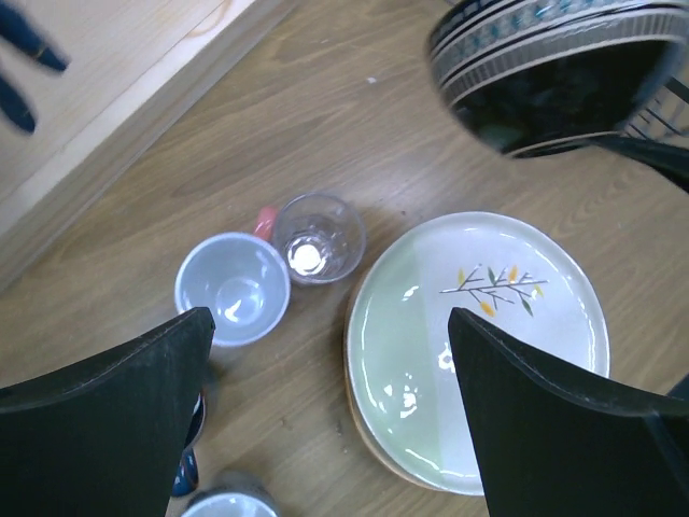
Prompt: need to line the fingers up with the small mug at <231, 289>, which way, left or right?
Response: left

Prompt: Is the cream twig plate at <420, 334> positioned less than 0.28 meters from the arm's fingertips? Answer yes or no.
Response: yes

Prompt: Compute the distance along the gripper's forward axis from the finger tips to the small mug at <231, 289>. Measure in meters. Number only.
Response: 0.118

